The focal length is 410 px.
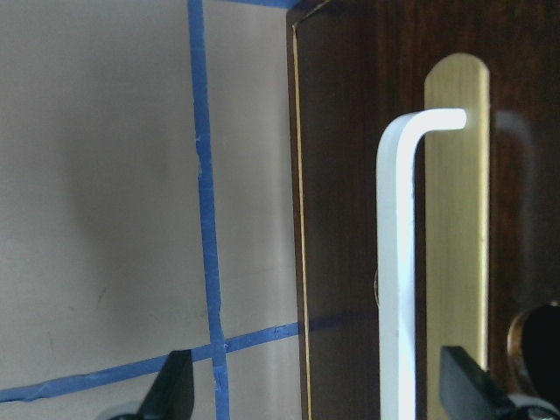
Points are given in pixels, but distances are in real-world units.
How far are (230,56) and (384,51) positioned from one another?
4.73 inches

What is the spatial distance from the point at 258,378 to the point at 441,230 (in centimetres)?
20.2

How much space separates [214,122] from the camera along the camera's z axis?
0.274 meters

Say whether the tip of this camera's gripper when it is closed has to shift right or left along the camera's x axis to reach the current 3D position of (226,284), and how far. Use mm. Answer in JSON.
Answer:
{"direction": "left", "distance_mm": 52}

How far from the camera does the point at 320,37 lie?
247 millimetres

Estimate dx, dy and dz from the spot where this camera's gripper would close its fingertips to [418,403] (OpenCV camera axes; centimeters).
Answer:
(4.9, 2.9, 2.3)

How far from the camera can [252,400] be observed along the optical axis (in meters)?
0.303

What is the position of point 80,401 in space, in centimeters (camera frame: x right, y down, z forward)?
(-12.6, 11.9, 25.3)

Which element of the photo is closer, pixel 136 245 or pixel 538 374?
pixel 538 374

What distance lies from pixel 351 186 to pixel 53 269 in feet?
0.598

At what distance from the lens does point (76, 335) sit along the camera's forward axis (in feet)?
0.818

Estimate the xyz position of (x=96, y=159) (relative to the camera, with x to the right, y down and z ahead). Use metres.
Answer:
(-0.113, -0.032, 0.246)

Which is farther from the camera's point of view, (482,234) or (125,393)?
(125,393)

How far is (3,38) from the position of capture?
22.1 cm

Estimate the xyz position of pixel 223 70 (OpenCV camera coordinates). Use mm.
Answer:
(-40, -95, 273)

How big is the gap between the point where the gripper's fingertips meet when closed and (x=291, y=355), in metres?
0.163

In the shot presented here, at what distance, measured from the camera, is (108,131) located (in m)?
0.247

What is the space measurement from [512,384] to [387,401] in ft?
0.149

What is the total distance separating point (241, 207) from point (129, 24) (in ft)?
0.442

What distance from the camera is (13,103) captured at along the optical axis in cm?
22.6

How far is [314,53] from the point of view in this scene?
25.6 cm

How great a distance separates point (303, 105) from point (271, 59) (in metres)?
0.043

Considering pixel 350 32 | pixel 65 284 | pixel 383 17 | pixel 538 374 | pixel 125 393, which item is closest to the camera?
pixel 538 374

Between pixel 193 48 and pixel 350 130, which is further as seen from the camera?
pixel 193 48

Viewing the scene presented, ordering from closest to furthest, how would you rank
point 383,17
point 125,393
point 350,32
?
point 383,17
point 350,32
point 125,393

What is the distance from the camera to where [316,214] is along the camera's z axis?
0.898ft

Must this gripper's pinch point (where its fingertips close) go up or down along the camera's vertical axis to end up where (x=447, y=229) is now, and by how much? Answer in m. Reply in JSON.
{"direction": "up", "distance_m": 0.050}
